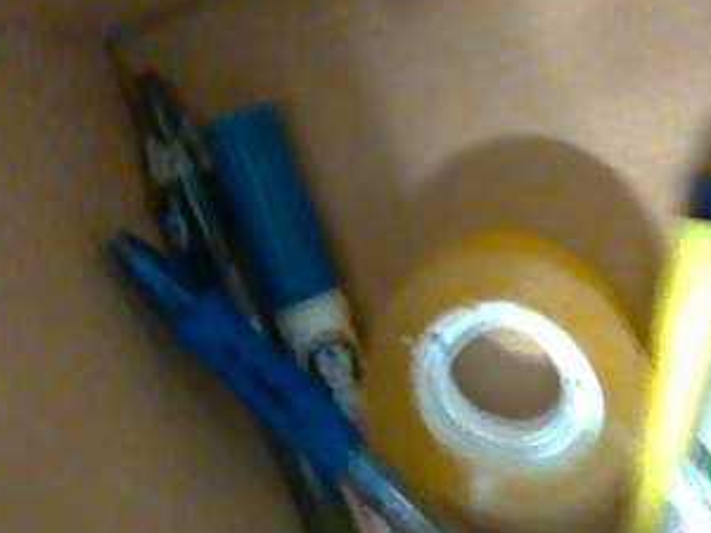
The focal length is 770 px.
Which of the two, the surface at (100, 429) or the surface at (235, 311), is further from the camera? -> The surface at (235, 311).
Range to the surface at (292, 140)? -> 160 millimetres.
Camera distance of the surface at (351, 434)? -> 155 millimetres.
